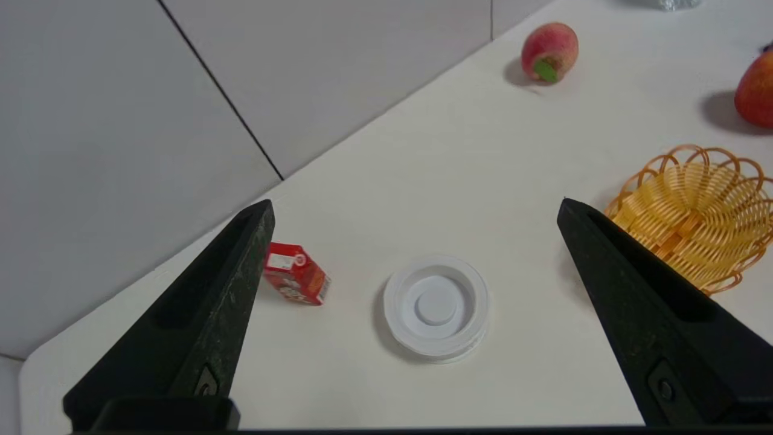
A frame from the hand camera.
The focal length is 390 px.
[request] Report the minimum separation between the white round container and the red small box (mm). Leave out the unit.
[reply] 68
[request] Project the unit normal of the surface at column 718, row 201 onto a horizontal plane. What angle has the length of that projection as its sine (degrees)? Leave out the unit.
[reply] 18
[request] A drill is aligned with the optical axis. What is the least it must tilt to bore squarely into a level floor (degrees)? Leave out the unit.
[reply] 36
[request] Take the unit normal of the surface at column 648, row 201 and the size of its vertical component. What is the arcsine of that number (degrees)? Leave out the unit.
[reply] 51
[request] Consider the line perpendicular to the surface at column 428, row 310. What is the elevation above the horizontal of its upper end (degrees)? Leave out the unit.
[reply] 80
